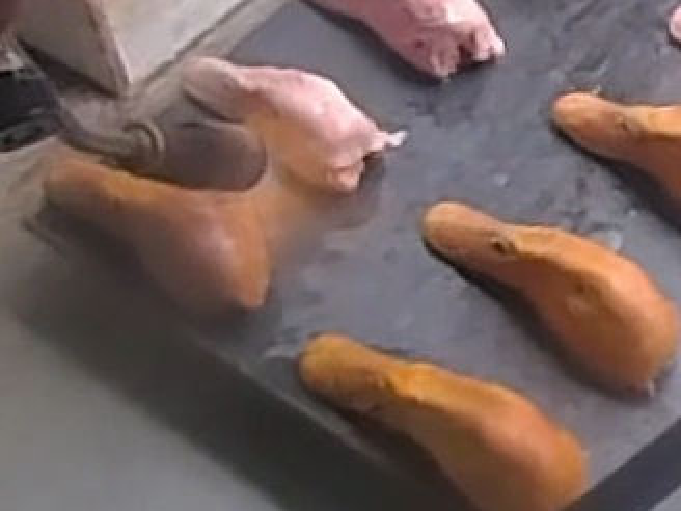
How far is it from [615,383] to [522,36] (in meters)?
0.233

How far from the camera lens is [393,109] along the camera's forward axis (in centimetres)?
72.6

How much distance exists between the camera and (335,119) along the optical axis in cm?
68.9

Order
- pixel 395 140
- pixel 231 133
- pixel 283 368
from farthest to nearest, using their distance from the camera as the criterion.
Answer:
pixel 395 140 > pixel 283 368 > pixel 231 133

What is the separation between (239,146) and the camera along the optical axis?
0.591 m

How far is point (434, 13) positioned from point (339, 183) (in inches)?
4.21

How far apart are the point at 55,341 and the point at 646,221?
321mm

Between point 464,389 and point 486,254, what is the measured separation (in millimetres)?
93

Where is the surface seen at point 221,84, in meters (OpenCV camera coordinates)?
(-0.064, -0.093, 0.761)

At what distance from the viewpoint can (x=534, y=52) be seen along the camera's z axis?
74.4 centimetres

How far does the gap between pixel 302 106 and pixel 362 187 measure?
0.164 ft

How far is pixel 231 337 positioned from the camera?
2.165ft

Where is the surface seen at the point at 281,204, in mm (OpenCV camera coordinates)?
(-29, -25, 694)

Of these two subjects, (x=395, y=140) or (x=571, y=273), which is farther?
(x=395, y=140)

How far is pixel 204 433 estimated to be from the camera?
709 millimetres

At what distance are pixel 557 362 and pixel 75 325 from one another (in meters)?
0.275

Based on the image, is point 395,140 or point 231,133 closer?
point 231,133

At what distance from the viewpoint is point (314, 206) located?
696 millimetres

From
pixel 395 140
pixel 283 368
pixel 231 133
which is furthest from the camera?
pixel 395 140

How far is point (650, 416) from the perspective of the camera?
1.948 feet

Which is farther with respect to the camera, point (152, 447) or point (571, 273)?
point (152, 447)

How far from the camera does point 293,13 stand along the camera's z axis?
2.543 feet

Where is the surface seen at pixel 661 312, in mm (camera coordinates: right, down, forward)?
(142, 25, 592)
